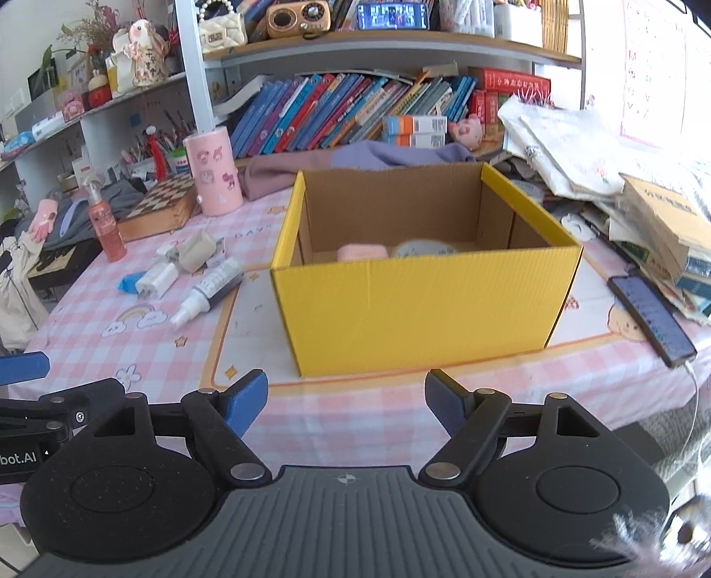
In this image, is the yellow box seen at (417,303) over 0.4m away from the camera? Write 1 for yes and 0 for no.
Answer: 0
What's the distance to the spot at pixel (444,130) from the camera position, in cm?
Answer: It's 68.4cm away.
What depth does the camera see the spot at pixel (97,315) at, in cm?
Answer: It's roughly 38.3cm from the lens.
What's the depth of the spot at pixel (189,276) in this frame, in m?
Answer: It's 0.434m away.
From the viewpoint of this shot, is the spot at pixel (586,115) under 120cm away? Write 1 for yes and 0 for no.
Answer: 1
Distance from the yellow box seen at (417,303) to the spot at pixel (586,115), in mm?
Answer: They're about 771mm apart.
